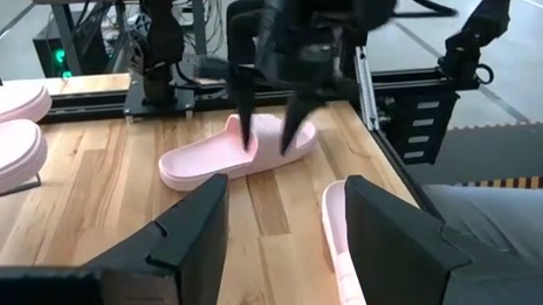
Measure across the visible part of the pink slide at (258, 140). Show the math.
Physical size ≈ 25.8 cm
Endpoints: (159, 166), (313, 126)
Size in pixels = √((313 - 159)² + (166 - 126)²) = 159 px
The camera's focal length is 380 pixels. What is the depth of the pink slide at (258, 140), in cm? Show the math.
Depth = focal length · physical size / size in pixels = 380 · 25.8 / 159 = 61.7 cm
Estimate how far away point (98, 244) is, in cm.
47.2
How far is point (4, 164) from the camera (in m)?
0.311
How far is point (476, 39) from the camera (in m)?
0.727
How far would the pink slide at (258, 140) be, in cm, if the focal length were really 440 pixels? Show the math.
Depth = focal length · physical size / size in pixels = 440 · 25.8 / 159 = 71.4 cm
